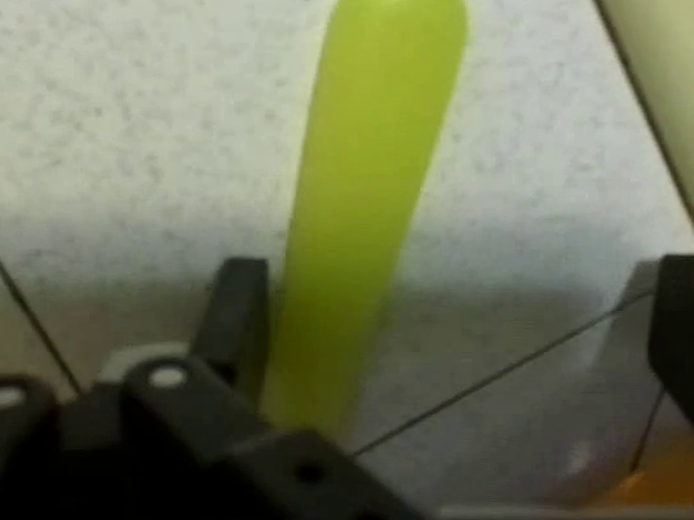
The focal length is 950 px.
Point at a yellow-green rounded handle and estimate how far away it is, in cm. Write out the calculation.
Location: (393, 50)
Endpoints: (298, 179), (414, 208)
Size in the image = √((414 - 298)² + (208 - 179)²) = 120 px
True size ≈ 2.0 cm
Depth = focal length × true size / size in the image = 950 × 2.0 / 120 = 15.8 cm
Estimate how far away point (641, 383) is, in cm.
17.0
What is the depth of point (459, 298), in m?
0.16
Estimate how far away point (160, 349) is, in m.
0.14
